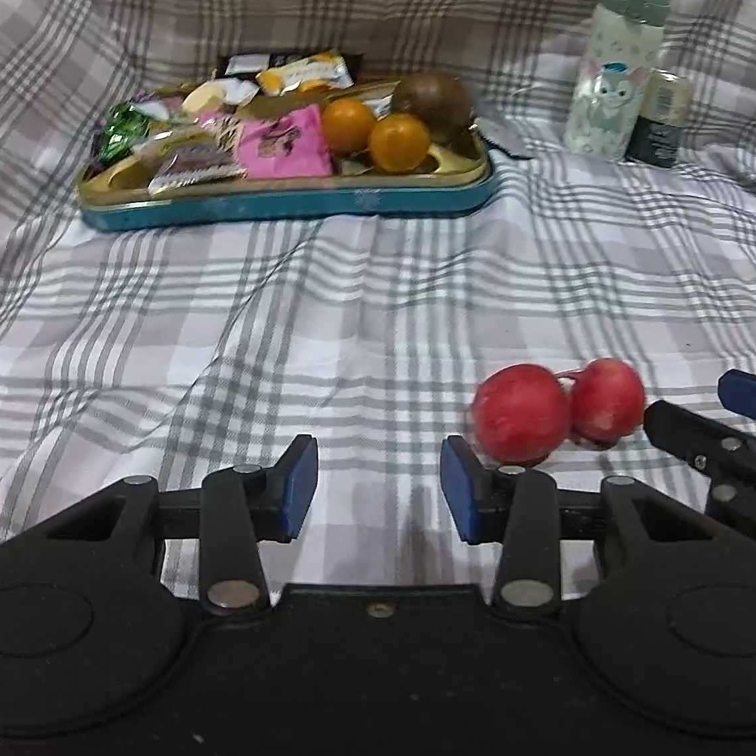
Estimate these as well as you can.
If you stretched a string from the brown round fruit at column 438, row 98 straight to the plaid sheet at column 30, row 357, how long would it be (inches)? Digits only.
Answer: 12.3
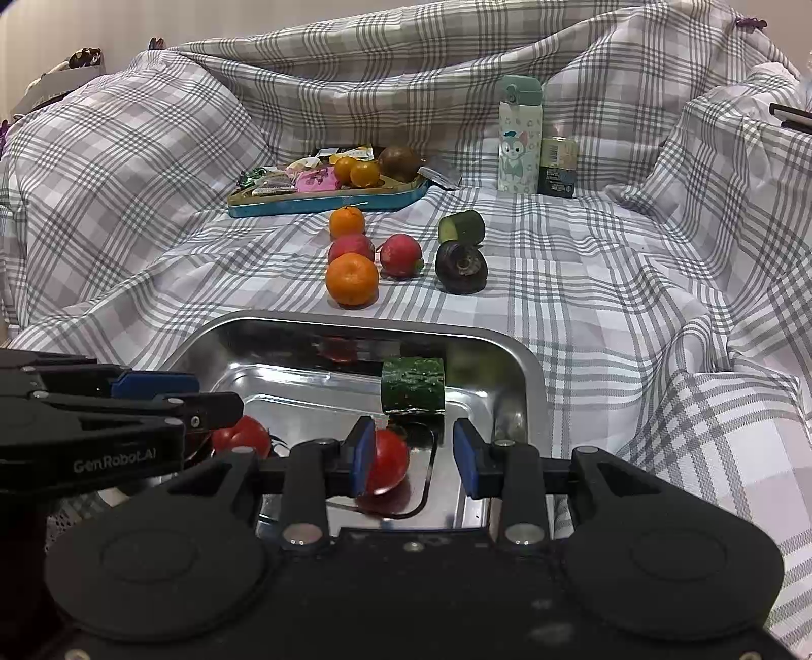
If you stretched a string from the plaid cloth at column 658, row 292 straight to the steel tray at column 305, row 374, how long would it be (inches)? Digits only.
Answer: 11.1
